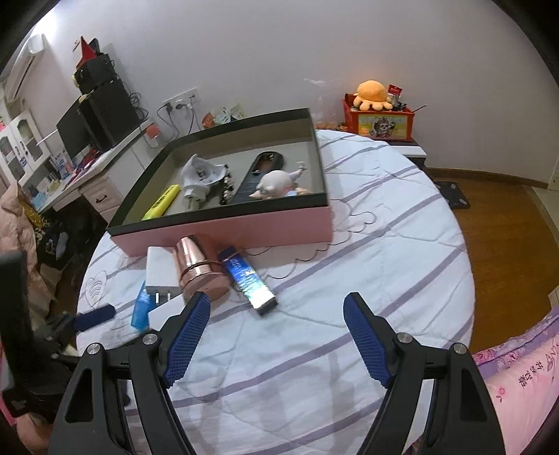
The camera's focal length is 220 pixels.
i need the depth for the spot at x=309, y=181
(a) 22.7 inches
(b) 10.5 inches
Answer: (b) 10.5 inches
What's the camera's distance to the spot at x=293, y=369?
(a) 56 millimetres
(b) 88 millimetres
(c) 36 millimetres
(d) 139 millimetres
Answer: (d) 139 millimetres
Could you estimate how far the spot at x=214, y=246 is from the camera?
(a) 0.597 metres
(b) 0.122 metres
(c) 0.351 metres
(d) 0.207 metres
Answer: (d) 0.207 metres
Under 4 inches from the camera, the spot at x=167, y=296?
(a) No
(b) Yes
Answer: (a) No
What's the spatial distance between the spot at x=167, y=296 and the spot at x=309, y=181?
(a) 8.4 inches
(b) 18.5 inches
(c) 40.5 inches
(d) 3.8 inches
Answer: (a) 8.4 inches
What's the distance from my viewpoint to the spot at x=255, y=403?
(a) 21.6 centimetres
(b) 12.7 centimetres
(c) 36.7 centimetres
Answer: (b) 12.7 centimetres
